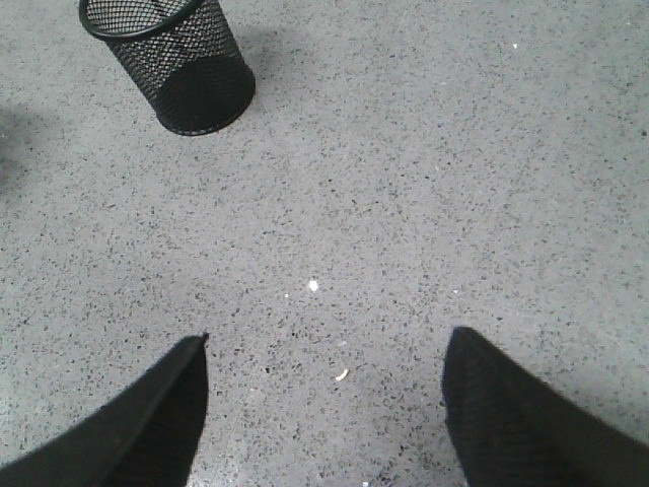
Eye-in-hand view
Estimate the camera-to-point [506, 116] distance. approx. 334 mm
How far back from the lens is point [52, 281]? approx. 339 mm
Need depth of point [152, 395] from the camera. approx. 86 mm
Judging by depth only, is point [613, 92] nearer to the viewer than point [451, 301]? no
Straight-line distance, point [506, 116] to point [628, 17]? approx. 121 mm
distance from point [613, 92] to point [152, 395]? approx. 344 mm
